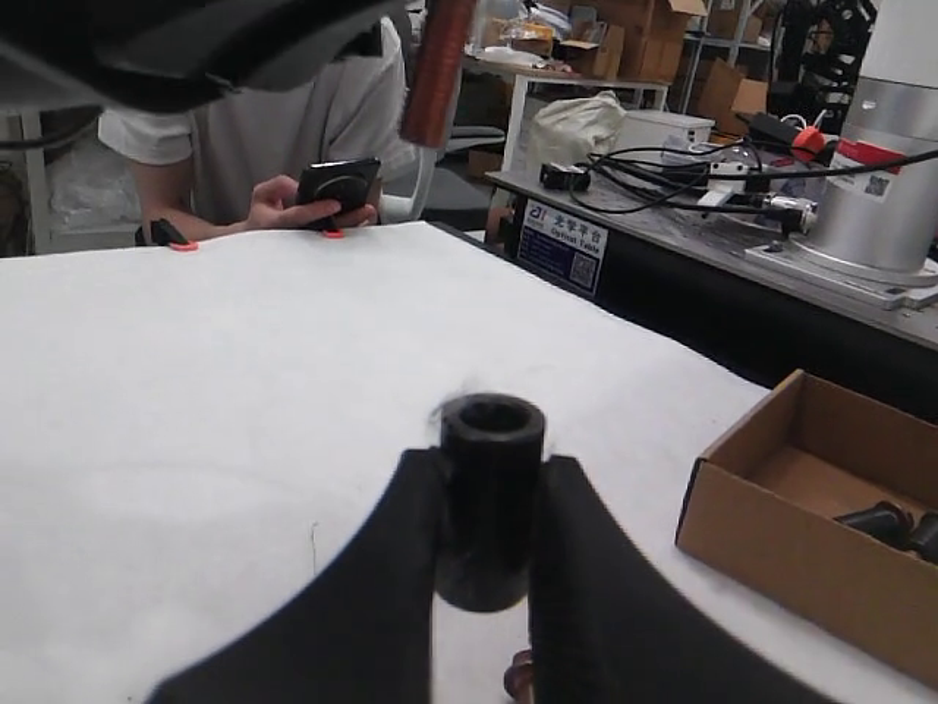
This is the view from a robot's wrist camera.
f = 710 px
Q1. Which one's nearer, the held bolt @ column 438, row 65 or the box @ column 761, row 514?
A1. The held bolt

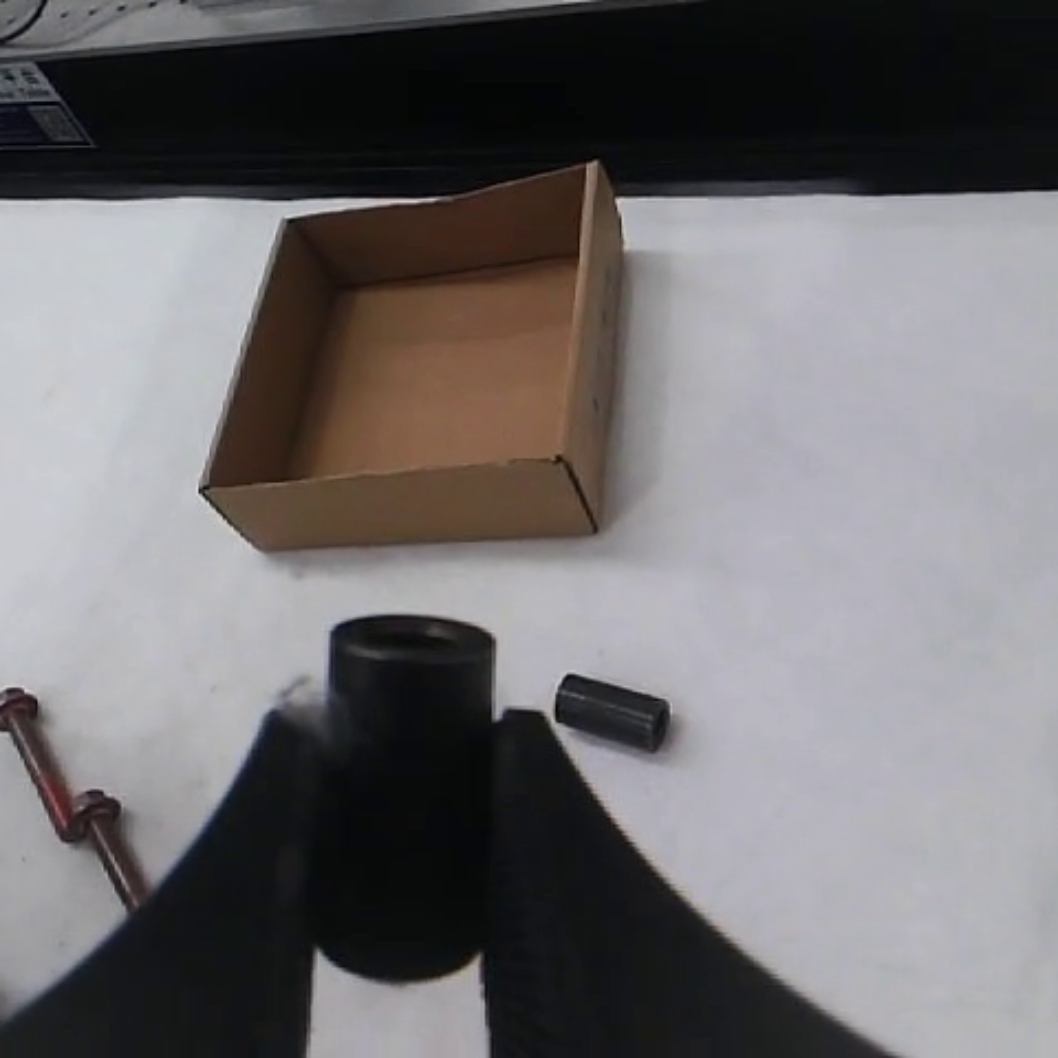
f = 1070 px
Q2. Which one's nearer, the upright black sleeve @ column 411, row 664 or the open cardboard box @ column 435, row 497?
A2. The upright black sleeve

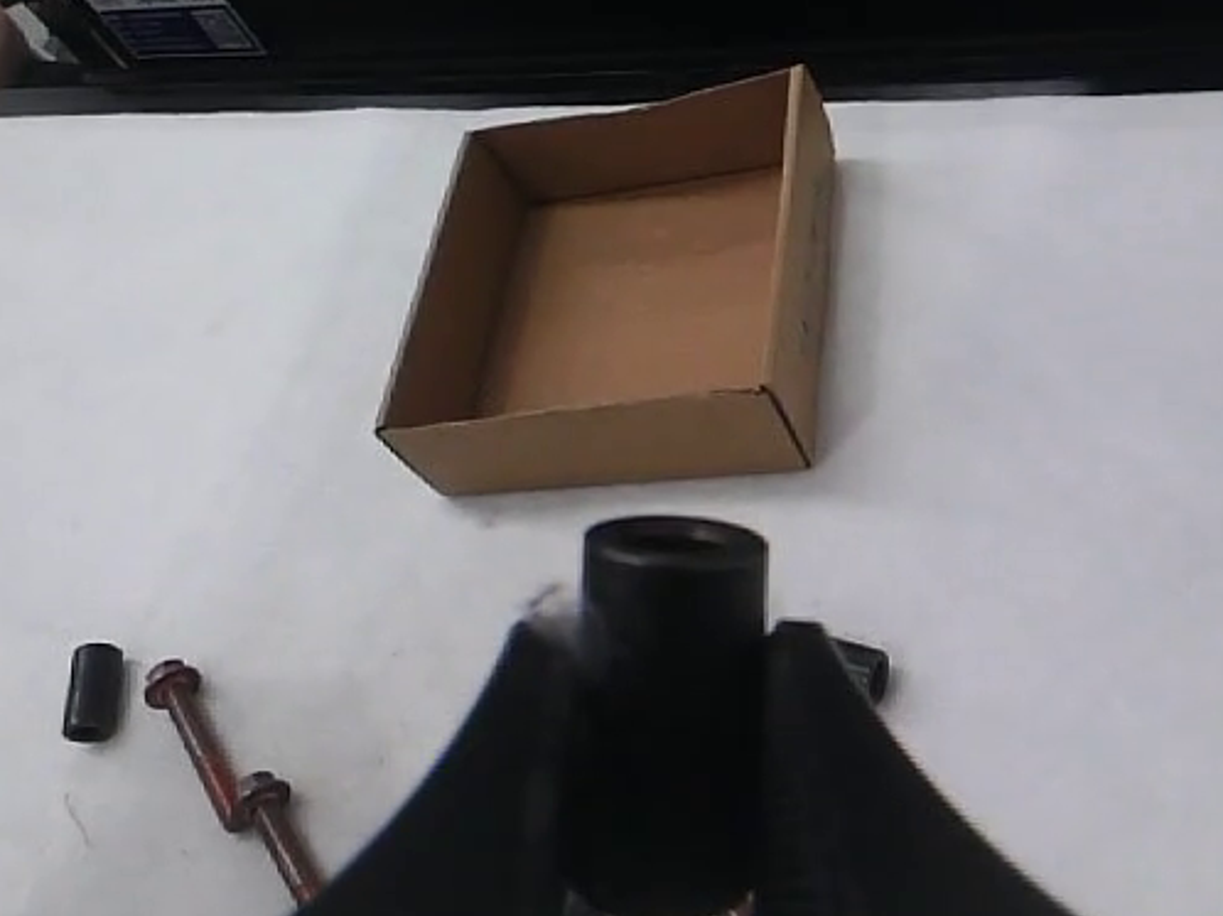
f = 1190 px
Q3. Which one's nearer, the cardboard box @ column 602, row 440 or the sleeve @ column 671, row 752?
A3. The sleeve

